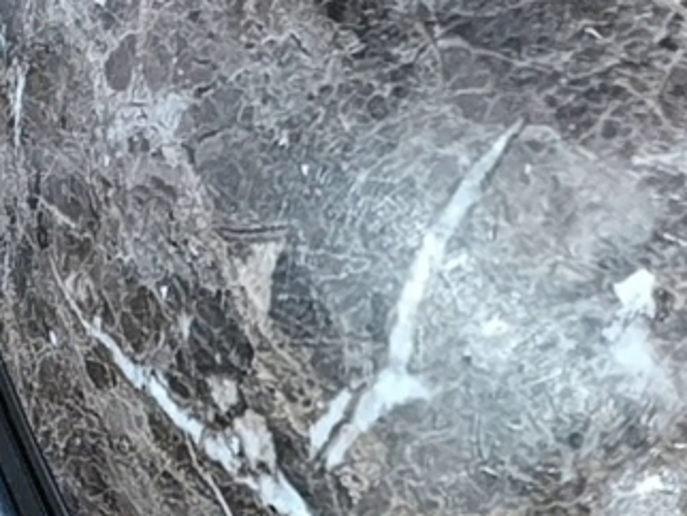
Operator: quick q: pixel [182, 131] under 30 cm from the cam? True or false?
Robot: true
Operator: quick q: pixel [638, 408] under 6 cm from the cam? True or false?
Robot: false
Operator: quick q: pixel [240, 256] under 8 cm from the cam? True or false?
Robot: false
Operator: quick q: the marble table located at [630, 143] under 20 cm from the cam? True or false?
Robot: true
Operator: quick q: pixel [109, 9] under 39 cm from the cam? True or false?
Robot: true
Operator: quick q: pixel [572, 227] under 20 cm from the cam? True or false?
Robot: true
Operator: the camera and pixel [598, 24] more than 4 cm apart? True or false?
Robot: true
